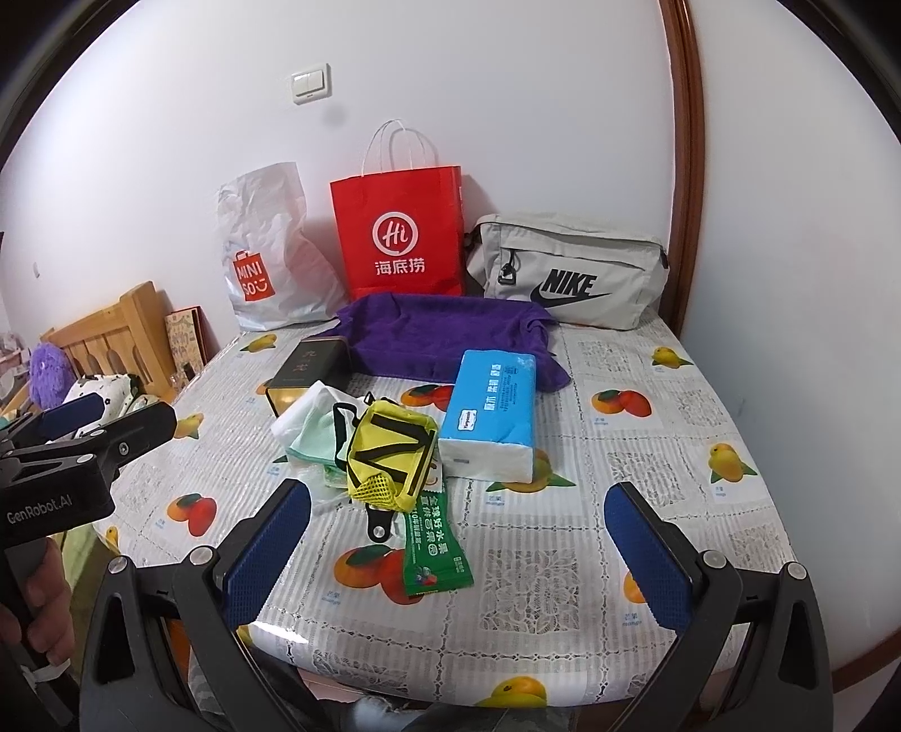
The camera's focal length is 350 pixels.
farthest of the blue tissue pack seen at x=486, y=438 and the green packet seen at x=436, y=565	The blue tissue pack
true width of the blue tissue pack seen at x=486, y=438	3.4 inches
